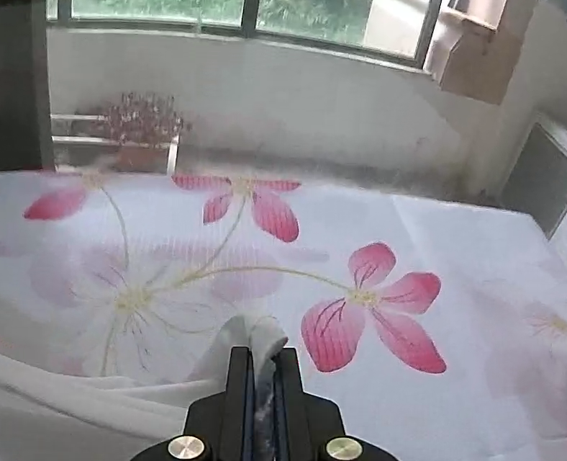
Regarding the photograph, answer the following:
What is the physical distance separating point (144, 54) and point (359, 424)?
1598 mm

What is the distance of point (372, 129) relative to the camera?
1.751 metres

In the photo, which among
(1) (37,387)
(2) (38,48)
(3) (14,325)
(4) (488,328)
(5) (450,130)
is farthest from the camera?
(5) (450,130)

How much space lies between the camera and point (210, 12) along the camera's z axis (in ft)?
5.037

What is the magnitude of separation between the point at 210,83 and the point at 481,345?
60.77 inches

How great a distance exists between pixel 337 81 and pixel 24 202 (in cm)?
152.4

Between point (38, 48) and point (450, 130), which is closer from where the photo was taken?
point (38, 48)

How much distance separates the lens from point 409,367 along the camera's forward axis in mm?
208

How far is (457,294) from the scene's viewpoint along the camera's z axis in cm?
25.6

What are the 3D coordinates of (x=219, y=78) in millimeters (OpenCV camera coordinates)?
(-236, -569, 1583)

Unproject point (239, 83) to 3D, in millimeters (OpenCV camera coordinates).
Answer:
(-163, -553, 1606)

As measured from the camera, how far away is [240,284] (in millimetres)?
241

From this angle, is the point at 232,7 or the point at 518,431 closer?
the point at 518,431

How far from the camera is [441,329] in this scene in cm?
23.1

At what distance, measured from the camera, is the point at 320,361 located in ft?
0.677

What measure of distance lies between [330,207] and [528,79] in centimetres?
172.5

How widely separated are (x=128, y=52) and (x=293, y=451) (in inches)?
65.49

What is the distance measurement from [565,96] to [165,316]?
6.595 ft

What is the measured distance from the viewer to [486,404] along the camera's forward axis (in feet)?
0.635

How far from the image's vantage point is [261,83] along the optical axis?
5.295ft

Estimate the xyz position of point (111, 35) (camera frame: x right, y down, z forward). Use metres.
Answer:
(-0.620, -0.723, 1.431)

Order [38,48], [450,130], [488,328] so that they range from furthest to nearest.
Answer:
1. [450,130]
2. [38,48]
3. [488,328]

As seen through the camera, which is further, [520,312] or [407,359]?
[520,312]
